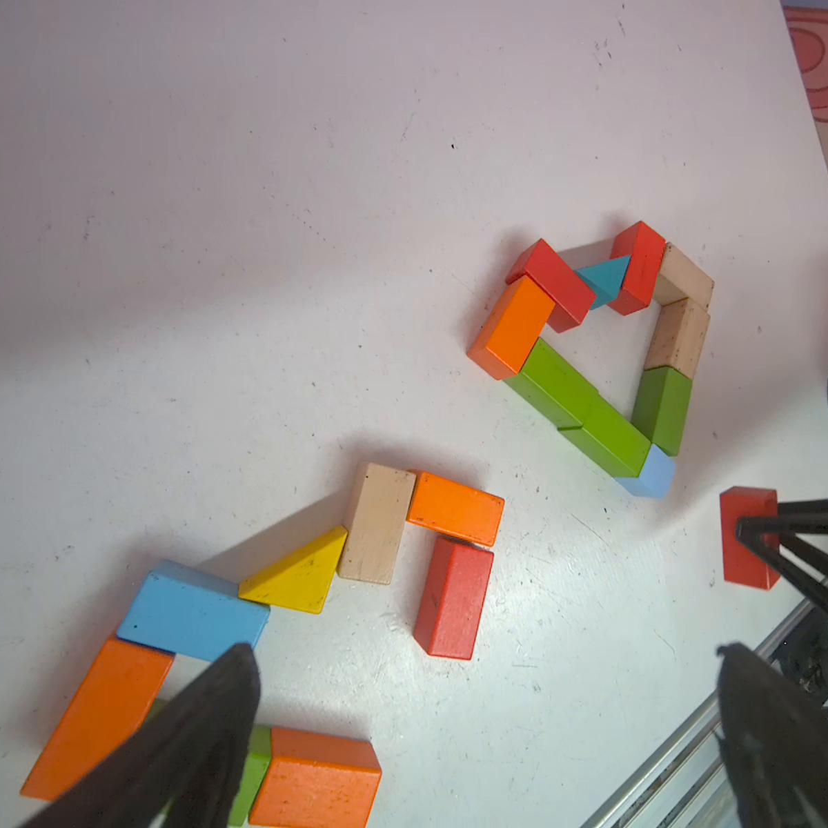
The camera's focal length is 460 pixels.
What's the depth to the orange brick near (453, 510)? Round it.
0.28 m or so.
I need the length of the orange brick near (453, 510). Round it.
Somewhere around 0.06 m.
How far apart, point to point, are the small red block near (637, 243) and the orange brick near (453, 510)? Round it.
I get 0.24 m.
